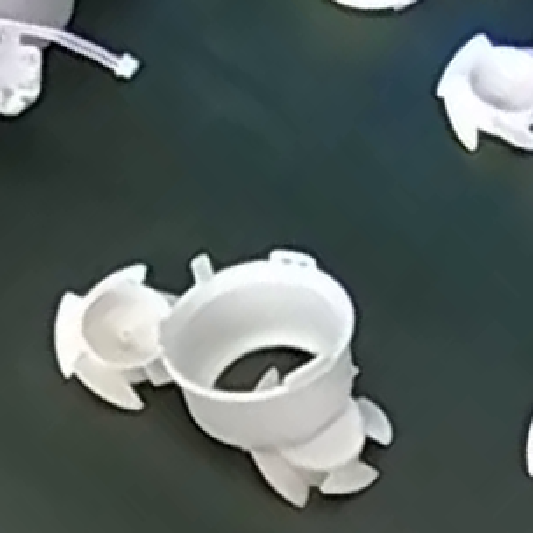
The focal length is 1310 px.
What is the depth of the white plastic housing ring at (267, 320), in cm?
37.7
